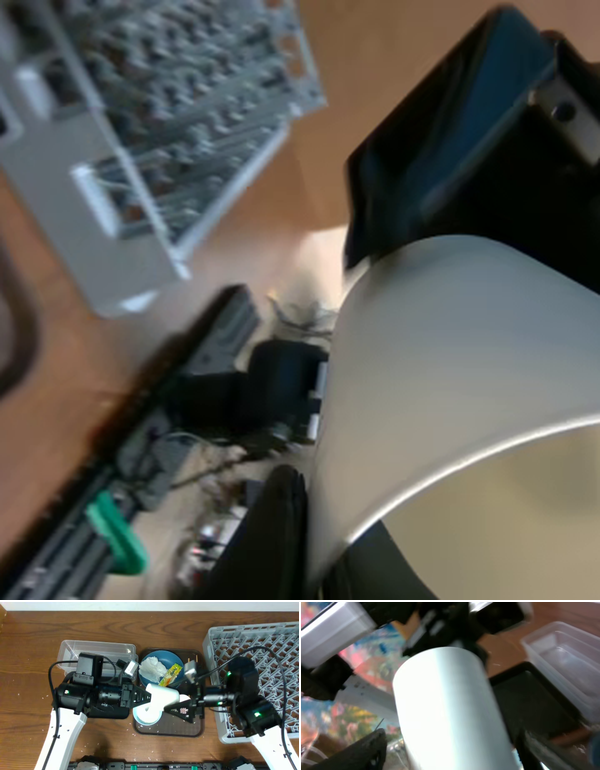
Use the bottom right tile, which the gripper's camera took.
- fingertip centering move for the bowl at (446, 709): 0.1 cm to the left, 2.6 cm up
